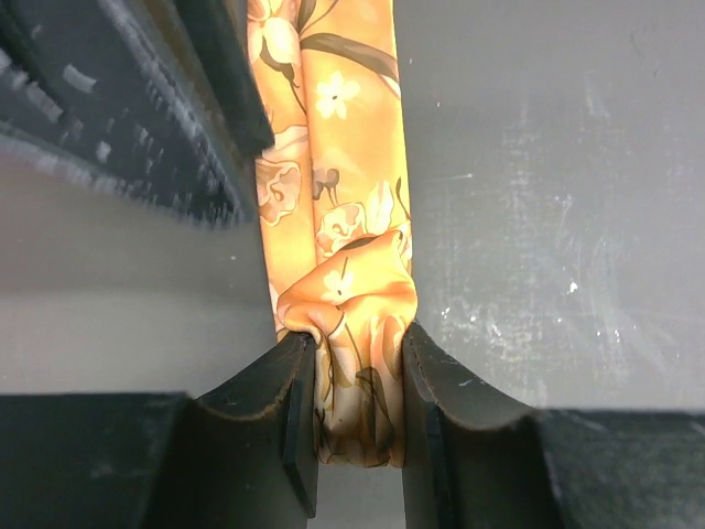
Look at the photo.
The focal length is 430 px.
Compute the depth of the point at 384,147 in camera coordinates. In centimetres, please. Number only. 14.6
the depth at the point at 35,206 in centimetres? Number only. 16.2
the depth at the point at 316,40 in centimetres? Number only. 14.8
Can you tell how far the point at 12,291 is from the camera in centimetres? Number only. 16.2
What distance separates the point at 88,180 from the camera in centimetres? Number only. 16.0
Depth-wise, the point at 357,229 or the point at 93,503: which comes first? point at 93,503
